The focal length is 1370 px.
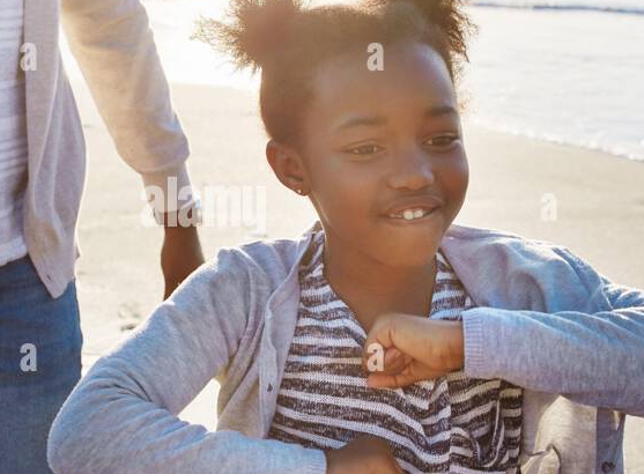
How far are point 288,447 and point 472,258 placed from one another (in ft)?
1.69

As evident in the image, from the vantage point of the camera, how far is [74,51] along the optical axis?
2709 millimetres

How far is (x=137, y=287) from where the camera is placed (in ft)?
18.4

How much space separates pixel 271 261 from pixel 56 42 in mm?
640

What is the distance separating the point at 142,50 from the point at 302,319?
0.92 m

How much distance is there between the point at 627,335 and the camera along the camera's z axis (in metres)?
1.84

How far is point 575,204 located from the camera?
692cm

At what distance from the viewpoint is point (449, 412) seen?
195cm

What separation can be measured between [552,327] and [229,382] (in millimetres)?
464

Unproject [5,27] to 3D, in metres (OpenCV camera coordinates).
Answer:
(-0.55, -0.36, 2.33)

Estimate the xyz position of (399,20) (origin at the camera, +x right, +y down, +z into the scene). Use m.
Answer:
(0.11, -0.31, 1.97)

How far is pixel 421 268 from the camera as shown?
80.5 inches

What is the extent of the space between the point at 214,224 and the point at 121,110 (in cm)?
387

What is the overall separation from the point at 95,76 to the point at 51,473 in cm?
82

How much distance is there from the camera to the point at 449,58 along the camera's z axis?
2.09m

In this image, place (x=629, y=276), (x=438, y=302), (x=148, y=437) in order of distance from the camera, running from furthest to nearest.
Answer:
1. (x=629, y=276)
2. (x=438, y=302)
3. (x=148, y=437)

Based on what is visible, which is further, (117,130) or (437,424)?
(117,130)

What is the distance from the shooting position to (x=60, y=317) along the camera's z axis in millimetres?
2435

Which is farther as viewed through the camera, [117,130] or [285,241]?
[117,130]

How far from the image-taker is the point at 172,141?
2754 mm

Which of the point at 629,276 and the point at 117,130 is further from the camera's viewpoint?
the point at 629,276

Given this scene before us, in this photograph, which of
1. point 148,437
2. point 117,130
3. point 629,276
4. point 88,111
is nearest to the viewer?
point 148,437

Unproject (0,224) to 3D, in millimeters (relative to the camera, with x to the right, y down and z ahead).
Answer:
(-557, -21, 2336)
